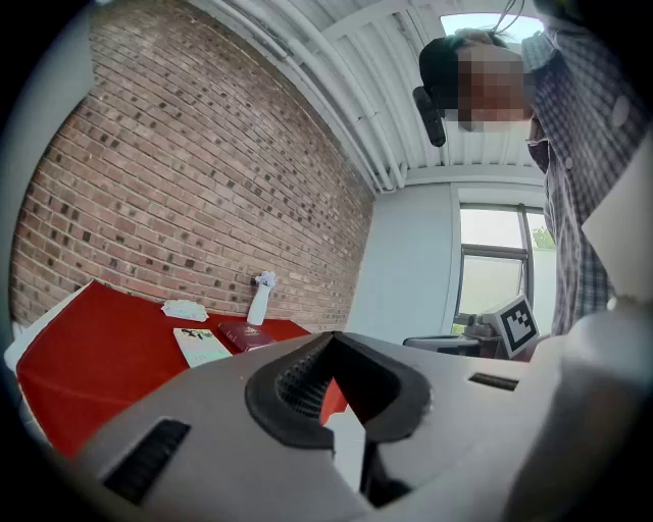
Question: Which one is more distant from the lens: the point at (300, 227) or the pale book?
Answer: the point at (300, 227)

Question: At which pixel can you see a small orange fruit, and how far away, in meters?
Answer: This photo doesn't show any small orange fruit.

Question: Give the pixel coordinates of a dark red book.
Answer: (246, 335)

